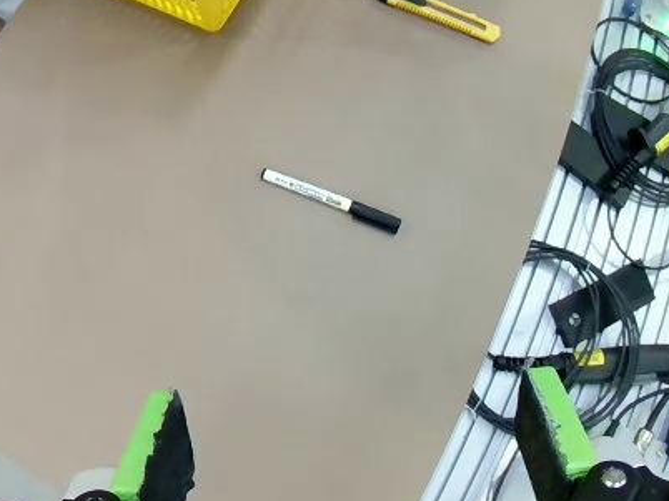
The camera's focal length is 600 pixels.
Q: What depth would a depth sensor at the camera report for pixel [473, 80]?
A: ~60.0 cm.
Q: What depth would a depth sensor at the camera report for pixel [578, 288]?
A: ~72.6 cm.
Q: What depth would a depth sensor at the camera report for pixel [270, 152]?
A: ~56.2 cm.
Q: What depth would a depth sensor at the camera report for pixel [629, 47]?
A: ~80.5 cm.
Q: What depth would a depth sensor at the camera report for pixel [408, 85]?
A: ~59.0 cm.
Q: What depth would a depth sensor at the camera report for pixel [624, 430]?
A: ~64.9 cm.
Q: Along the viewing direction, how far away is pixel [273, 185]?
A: ~55.7 cm.
